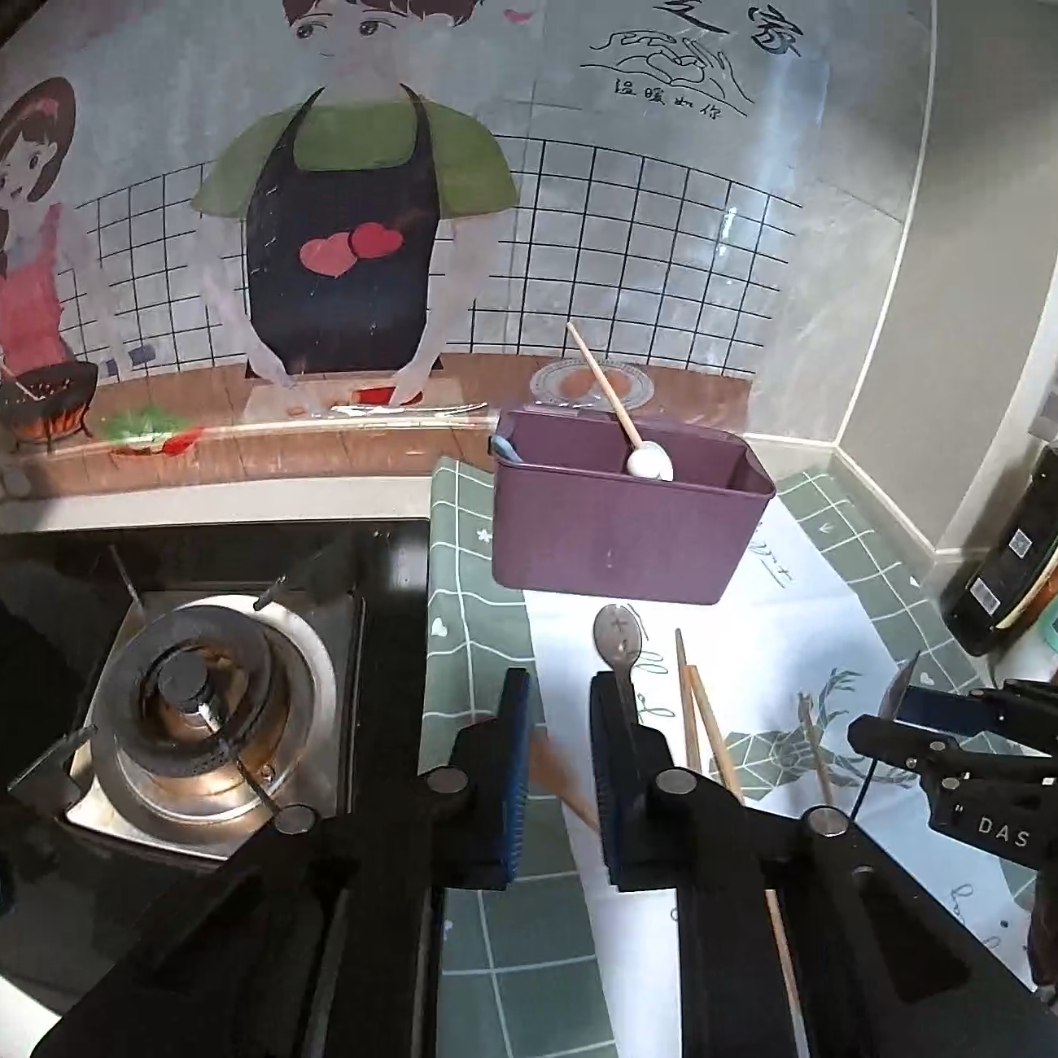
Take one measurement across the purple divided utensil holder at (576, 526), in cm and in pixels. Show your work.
True size: about 17.7 cm
Opposite edges: (494, 493), (758, 518)
Size in the image = sqrt((758 - 494)^2 + (518 - 493)^2) = 265 px
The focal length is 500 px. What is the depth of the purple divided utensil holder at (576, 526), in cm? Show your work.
Distance from the camera = focal length * true size / size in the image = 500 * 17.7 / 265 = 33.4 cm
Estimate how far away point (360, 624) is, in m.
0.307
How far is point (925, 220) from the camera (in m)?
0.324
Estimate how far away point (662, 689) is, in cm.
31.0
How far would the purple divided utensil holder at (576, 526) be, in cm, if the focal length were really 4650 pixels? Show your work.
Distance from the camera = focal length * true size / size in the image = 4650 * 17.7 / 265 = 310.6 cm
